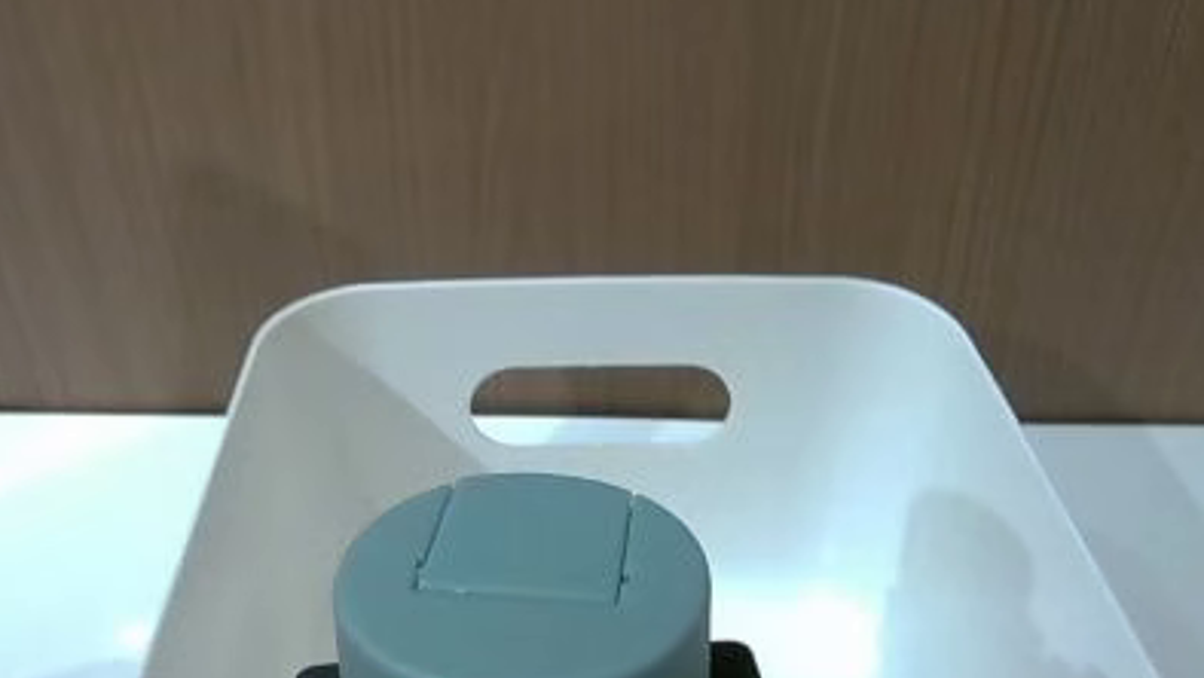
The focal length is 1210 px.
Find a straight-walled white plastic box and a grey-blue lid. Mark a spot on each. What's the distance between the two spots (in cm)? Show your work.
Straight-walled white plastic box: at (915, 594), depth ≈ 34.4 cm
Grey-blue lid: at (521, 612), depth ≈ 13.8 cm
Gap across the image ≈ 12.5 cm
Depth gap = 34.4 - 13.8 = 20.6 cm
Distance = √(gap across the image² + depth gap²) = √(12.5² + 20.6²) = 24.1 cm
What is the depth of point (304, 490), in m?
0.351
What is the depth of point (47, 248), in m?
0.457
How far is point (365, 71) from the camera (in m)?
0.407
